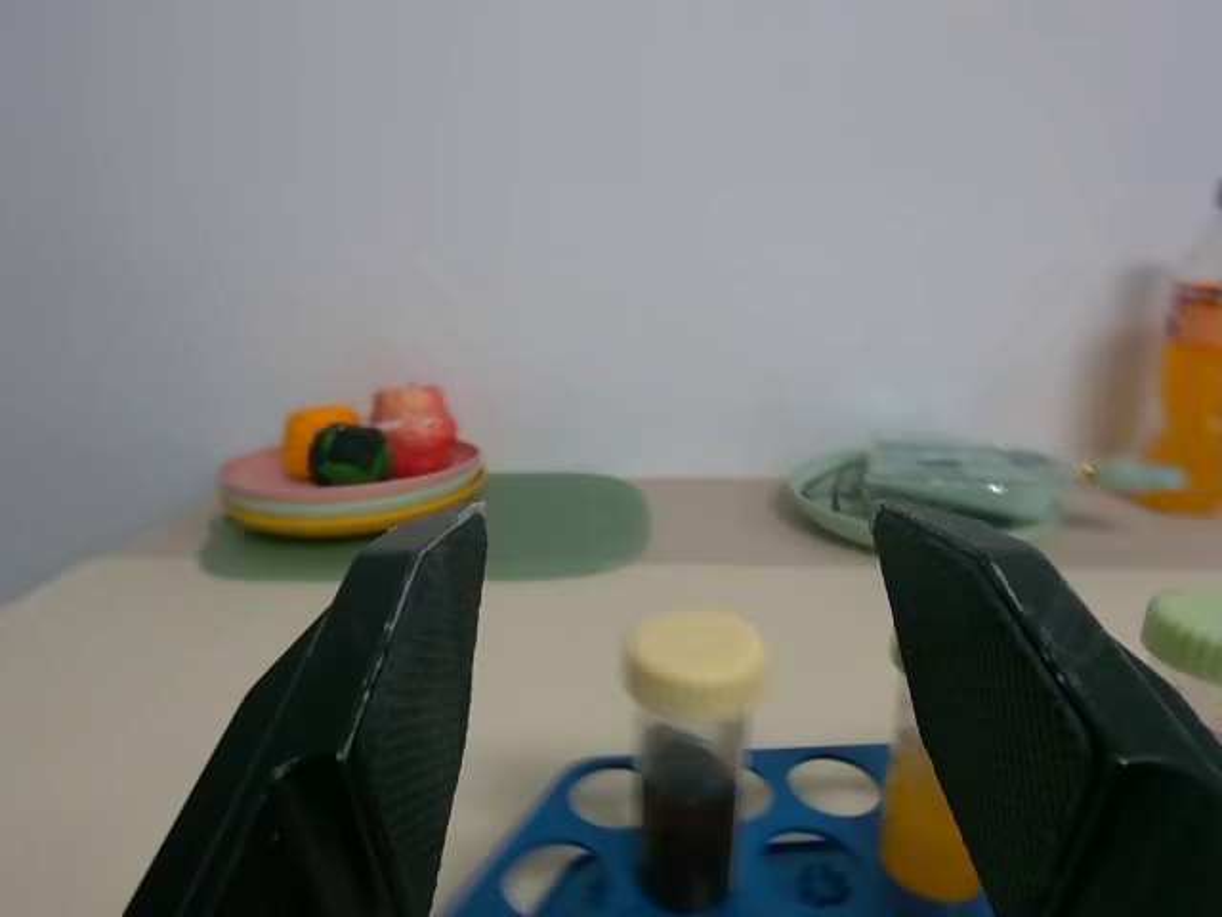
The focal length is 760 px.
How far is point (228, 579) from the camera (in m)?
0.509
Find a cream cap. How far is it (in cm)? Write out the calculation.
Location: (694, 663)
Edges: (625, 665), (768, 665)
Span in pixels = 768 - 625 = 143 px
Real span ~ 3.5 cm
Distance = focal length * real span / span in pixels = 760 * 3.5 / 143 = 18.6 cm
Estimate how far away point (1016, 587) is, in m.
0.071
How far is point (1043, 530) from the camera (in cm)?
57.7
